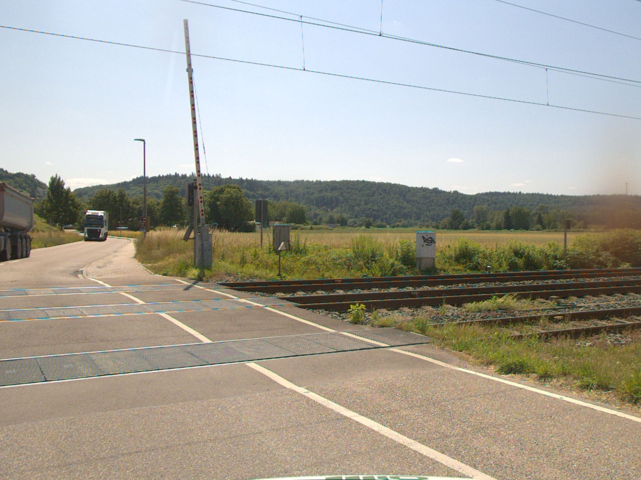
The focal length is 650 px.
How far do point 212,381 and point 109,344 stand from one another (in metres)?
2.68

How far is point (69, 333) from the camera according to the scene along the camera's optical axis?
985 centimetres

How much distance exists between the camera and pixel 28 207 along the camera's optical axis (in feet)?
118

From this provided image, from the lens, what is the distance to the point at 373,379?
7.17 m

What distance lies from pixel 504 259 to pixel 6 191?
22.4 meters

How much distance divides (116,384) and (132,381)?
0.21 m

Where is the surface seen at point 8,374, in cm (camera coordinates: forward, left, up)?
(727, 344, -142)

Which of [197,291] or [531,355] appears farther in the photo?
[197,291]

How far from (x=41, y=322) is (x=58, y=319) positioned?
1.18 feet

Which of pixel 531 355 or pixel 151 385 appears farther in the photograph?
pixel 531 355

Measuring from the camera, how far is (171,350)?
877 centimetres

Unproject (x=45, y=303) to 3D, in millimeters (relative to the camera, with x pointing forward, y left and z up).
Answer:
(13456, 5636, -1229)

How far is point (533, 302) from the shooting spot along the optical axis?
14412 millimetres

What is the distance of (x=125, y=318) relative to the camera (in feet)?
37.3

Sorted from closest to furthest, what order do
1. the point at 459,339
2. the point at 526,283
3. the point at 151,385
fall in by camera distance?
the point at 151,385
the point at 459,339
the point at 526,283

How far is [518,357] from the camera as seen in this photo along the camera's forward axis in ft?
24.8

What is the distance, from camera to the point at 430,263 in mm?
25514

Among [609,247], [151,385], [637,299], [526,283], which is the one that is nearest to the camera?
[151,385]

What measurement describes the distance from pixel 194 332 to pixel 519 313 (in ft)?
21.8

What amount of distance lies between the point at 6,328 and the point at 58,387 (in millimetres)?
4045

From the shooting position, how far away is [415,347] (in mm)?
8947

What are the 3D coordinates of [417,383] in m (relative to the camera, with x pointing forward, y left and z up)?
(6.84, -1.03, -1.45)

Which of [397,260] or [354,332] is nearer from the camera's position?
[354,332]
